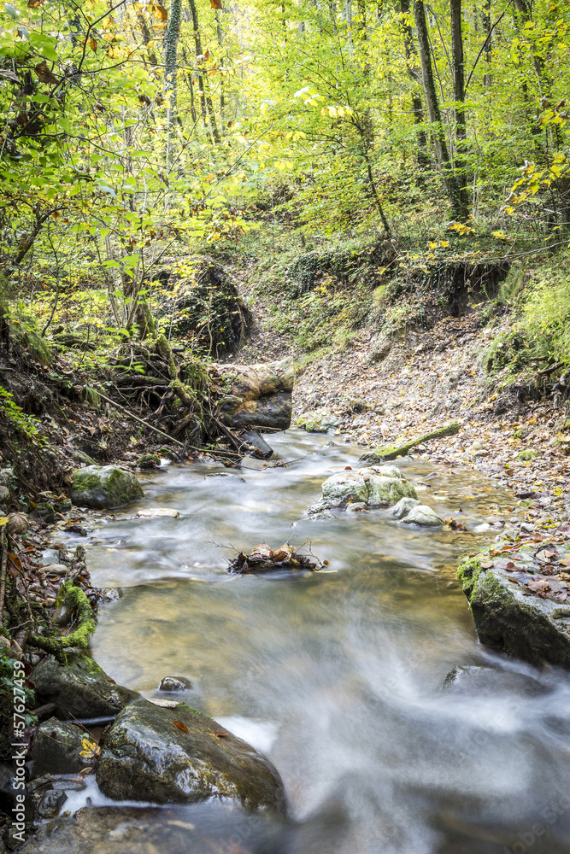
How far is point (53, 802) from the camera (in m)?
2.06
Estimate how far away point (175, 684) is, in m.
3.10
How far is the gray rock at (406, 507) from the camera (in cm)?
616.8
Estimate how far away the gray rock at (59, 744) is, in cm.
221.1
